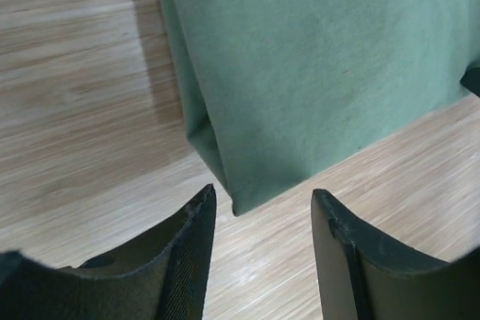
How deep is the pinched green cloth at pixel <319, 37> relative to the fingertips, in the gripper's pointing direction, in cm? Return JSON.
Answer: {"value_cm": 5.4}
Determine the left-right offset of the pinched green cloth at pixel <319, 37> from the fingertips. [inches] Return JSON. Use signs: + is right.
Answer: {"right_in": 0.9}
